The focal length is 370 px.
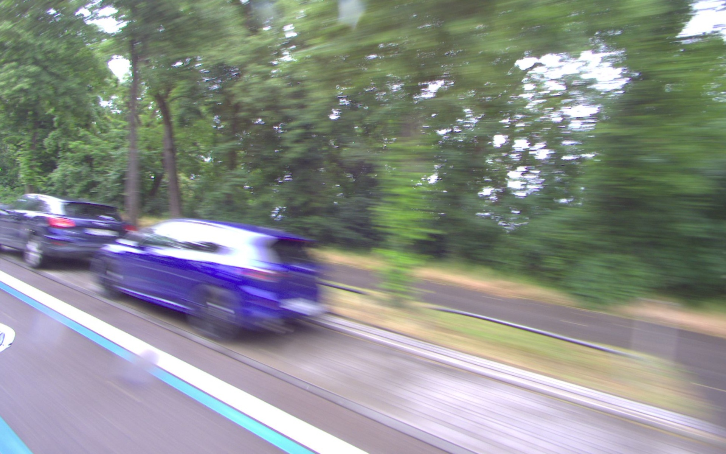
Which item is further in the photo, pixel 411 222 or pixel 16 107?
pixel 16 107

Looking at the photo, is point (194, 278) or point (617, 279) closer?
point (194, 278)

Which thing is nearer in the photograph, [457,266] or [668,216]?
[668,216]

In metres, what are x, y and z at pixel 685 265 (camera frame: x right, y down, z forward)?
(8.89, 0.75, 10.33)

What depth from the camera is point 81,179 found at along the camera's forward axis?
27101mm

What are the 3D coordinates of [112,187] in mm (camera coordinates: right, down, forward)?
(-15634, -2960, 23124)

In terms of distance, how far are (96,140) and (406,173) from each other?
29979 millimetres

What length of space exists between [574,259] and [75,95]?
22.7m

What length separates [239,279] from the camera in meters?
4.50

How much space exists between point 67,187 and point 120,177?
6.60 metres

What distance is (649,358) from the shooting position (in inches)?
221

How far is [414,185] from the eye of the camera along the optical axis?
679 cm

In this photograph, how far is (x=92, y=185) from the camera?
28742mm

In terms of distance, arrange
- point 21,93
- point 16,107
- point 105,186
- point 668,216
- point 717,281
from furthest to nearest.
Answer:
point 105,186
point 16,107
point 21,93
point 717,281
point 668,216

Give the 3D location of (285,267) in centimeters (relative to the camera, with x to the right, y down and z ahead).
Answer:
(-102, 38, 481)

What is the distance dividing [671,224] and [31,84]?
23.7 metres

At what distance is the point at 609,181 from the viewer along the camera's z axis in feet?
31.4

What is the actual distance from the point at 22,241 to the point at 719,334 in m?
15.1

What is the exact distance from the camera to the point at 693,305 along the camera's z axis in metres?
11.2

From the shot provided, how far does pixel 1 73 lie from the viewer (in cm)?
1568

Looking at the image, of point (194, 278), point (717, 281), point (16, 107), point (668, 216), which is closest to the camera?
point (194, 278)

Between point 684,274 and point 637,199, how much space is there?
9.65 feet

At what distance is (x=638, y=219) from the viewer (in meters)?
9.34
